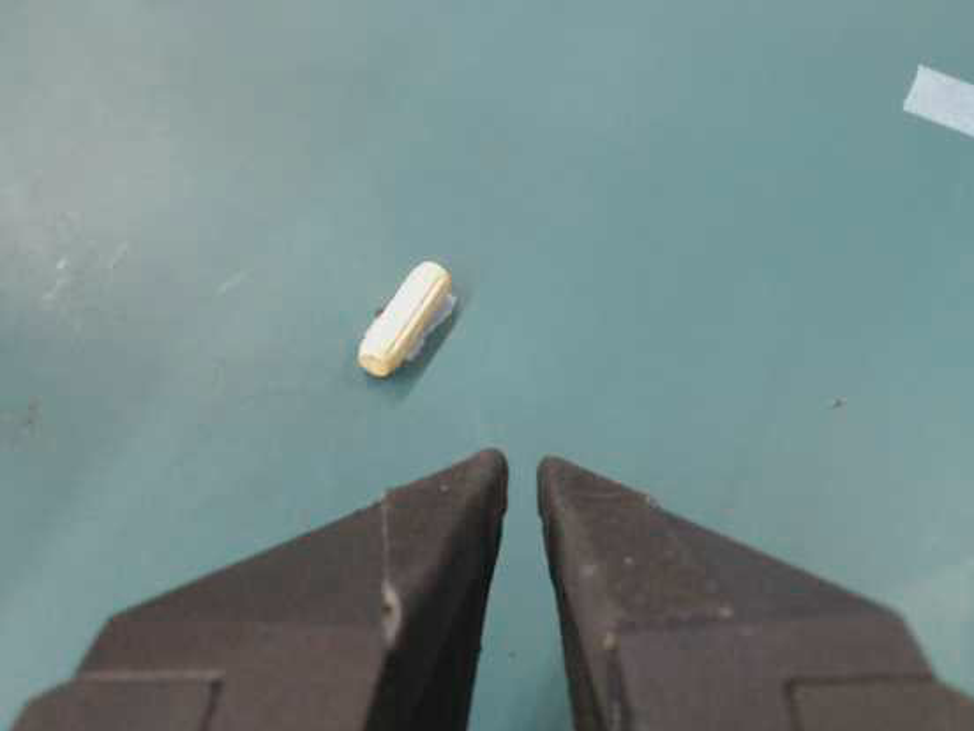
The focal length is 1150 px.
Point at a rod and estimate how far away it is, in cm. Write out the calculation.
Location: (406, 318)
Opposite edges: (367, 373), (448, 271)
Apparent size = sqrt((448 - 367)**2 + (373 - 271)**2) = 130 px
Actual size ~ 2.4 cm
Depth = focal length * actual size / apparent size = 1150 * 2.4 / 130 = 21.2 cm
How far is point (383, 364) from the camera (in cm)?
19.7
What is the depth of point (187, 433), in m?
0.19
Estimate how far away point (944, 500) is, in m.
0.21
